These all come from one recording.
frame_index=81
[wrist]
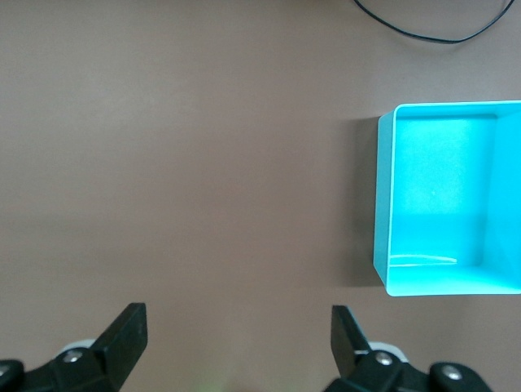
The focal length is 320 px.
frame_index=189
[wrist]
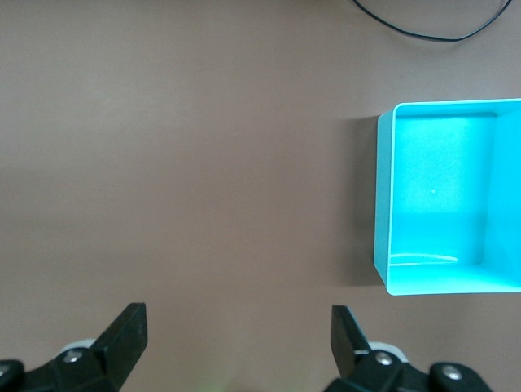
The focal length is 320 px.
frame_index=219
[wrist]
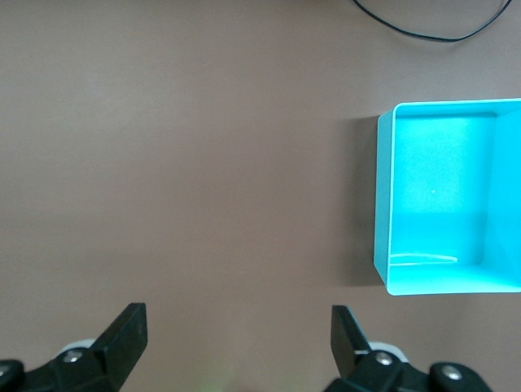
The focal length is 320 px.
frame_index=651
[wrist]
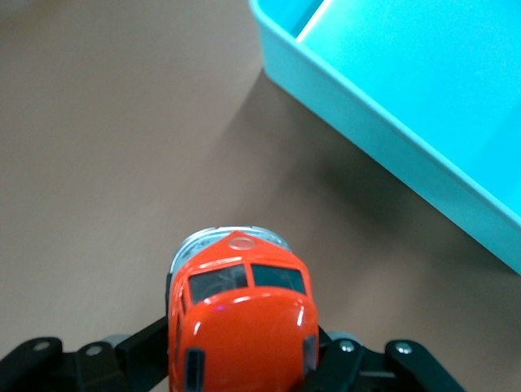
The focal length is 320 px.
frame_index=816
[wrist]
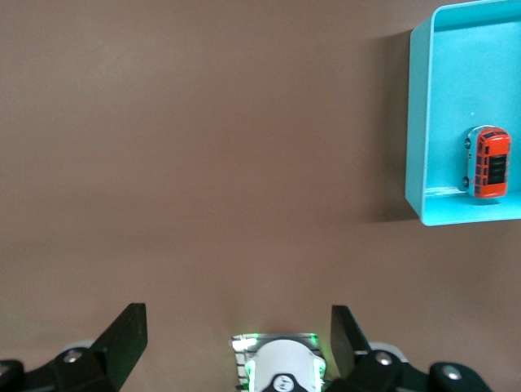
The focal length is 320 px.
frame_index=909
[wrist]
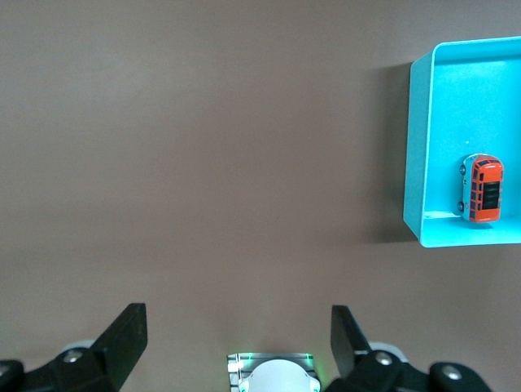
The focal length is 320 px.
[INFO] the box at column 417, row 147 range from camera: 53.0 cm
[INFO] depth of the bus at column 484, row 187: 55.5 cm
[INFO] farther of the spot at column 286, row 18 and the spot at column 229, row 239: The spot at column 229, row 239
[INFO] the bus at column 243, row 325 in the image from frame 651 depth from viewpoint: 9.2 cm
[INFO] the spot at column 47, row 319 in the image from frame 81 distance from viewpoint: 66.9 cm
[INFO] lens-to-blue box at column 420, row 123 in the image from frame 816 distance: 49.2 cm
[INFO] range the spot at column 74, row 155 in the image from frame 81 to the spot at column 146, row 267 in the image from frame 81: 26.1 cm
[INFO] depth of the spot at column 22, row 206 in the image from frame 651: 25.2 cm
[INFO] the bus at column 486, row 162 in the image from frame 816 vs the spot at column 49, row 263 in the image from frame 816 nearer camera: The bus at column 486, row 162 in the image from frame 816
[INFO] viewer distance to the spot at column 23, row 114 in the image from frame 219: 59.7 cm
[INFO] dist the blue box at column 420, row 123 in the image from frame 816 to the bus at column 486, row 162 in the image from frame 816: 14.6 cm
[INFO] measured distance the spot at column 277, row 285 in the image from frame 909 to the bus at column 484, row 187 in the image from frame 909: 43.1 cm
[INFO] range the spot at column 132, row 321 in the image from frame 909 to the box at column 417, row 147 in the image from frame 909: 52.7 cm
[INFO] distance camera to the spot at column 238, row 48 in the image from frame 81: 57.2 cm
